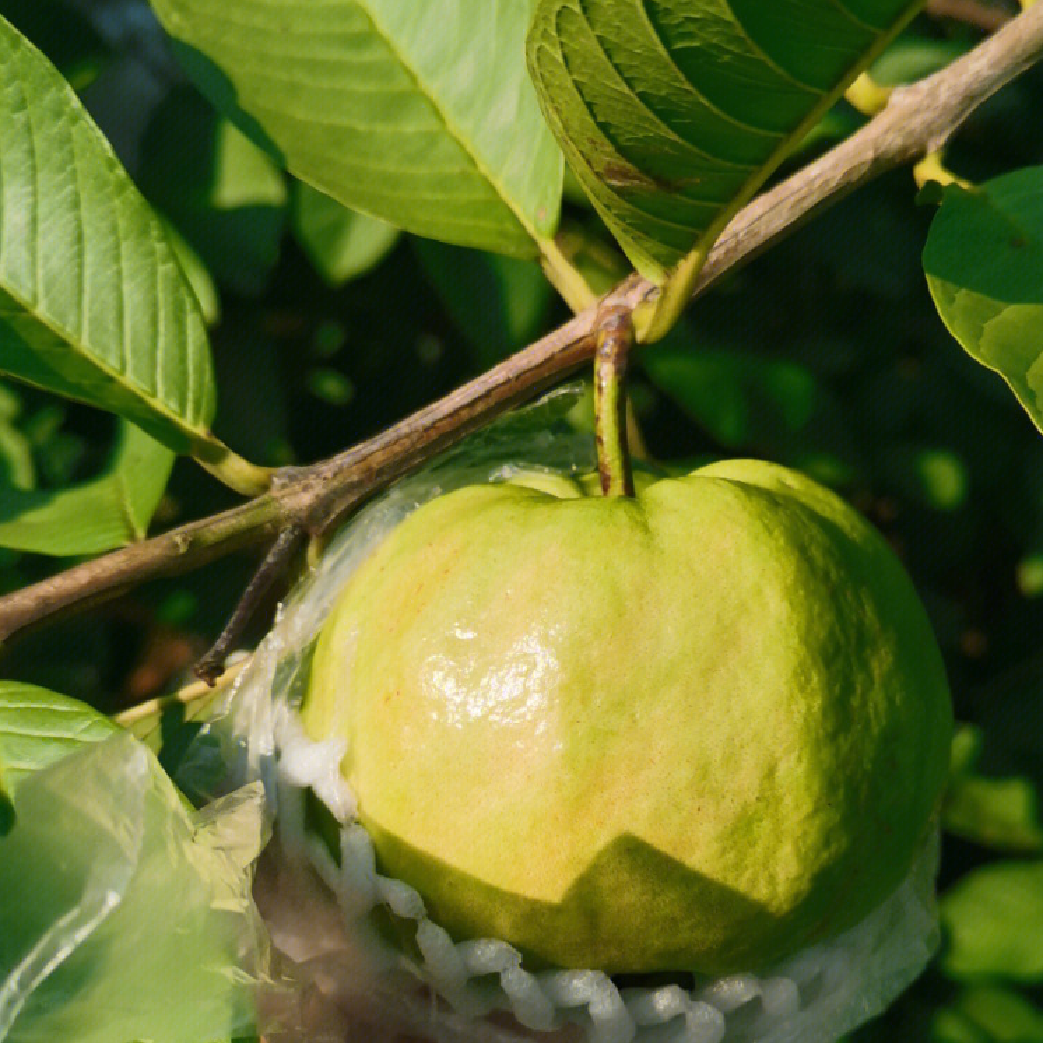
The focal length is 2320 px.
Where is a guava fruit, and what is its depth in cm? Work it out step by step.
Location: (641, 715)
Edges: (308, 684), (948, 745)
Size in the image = sqrt((948 - 308)^2 + (745 - 684)^2) = 643 px
Real size ≈ 8.1 cm
Distance = focal length * real size / size in the image = 2320 * 8.1 / 643 = 29.2 cm
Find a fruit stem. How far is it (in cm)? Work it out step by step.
Location: (613, 408)
Edges: (614, 319), (614, 495)
Size in the image = 495 - 319 = 176 px
Real size ≈ 2.3 cm
Distance = focal length * real size / size in the image = 2320 * 2.3 / 176 = 30.3 cm
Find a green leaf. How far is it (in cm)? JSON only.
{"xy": [358, 0], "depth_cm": 33.8}
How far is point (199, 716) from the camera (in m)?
0.318
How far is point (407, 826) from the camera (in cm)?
29.4
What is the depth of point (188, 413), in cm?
31.5
